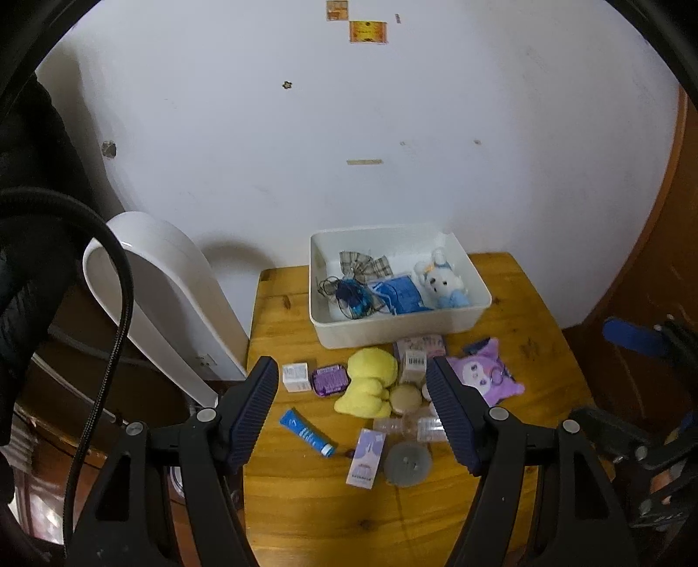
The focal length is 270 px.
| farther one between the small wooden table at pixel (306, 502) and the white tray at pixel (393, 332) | The white tray |
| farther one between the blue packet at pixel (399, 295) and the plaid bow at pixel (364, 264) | The plaid bow |
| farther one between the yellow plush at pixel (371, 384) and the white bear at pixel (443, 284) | The white bear |
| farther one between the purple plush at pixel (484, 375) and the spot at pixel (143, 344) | The spot at pixel (143, 344) |
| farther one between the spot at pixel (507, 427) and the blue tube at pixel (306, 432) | The blue tube at pixel (306, 432) |
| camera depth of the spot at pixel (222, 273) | 0.570 meters |
